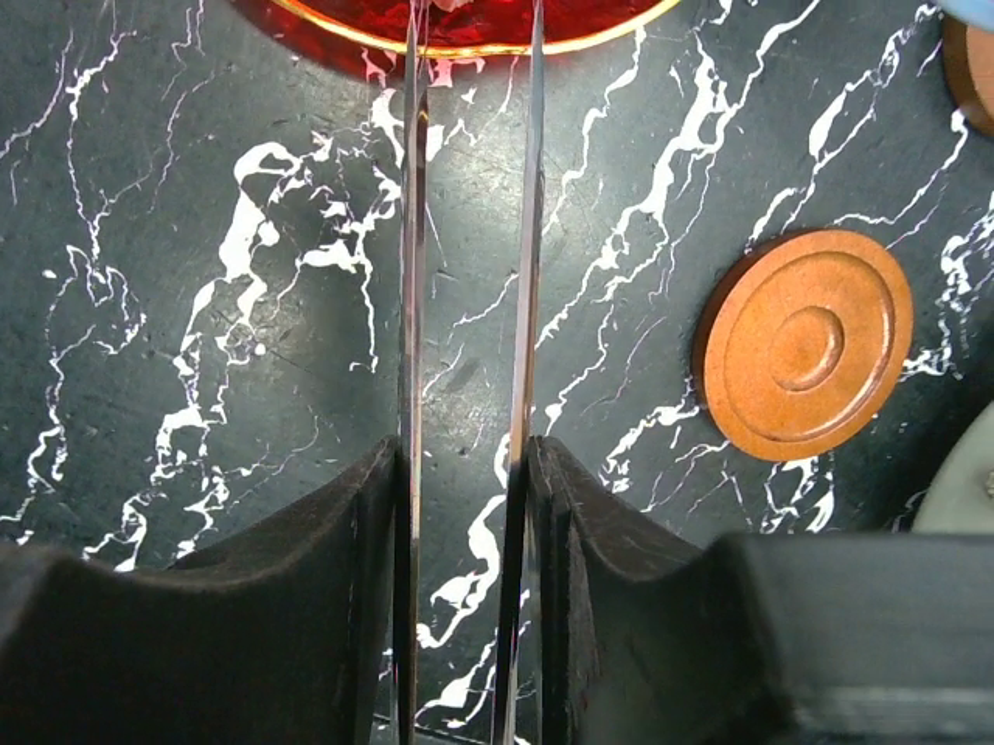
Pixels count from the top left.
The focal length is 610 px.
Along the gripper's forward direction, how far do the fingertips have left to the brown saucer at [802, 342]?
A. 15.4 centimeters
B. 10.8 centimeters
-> B.
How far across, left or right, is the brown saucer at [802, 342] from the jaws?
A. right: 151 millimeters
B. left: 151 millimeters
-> A.
